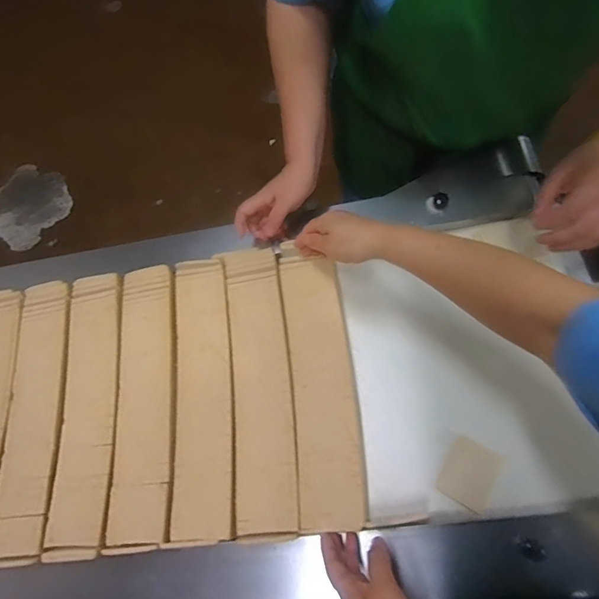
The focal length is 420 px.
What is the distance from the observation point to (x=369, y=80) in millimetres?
630

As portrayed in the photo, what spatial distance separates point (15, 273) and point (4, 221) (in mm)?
1476

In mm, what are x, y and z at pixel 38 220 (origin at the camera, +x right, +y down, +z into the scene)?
(-1183, -358, 1919)

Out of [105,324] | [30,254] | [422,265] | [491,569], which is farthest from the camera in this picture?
[30,254]

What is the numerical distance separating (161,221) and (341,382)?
1752mm

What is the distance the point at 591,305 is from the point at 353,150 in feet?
2.027

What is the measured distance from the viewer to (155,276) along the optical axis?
660mm

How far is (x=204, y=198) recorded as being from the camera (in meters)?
2.045

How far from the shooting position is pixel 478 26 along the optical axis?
1.515 feet

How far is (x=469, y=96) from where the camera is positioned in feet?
1.736

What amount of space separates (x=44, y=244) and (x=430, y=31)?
191.3 cm

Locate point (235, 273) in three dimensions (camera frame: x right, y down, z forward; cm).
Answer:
(-9.6, -3.9, 63.6)

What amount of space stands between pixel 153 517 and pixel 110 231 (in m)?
1.788

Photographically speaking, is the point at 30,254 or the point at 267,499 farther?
the point at 30,254

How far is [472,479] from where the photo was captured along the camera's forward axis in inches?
20.80

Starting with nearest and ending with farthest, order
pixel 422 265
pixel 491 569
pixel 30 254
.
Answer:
pixel 422 265 < pixel 491 569 < pixel 30 254

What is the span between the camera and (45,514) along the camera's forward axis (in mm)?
543

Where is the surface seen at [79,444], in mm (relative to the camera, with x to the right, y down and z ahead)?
(-297, 195, 570)

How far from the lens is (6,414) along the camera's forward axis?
0.611 m

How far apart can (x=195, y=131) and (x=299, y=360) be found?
1699mm

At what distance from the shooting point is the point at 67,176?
1.971 metres

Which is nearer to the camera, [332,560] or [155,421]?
[332,560]

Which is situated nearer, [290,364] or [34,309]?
[290,364]
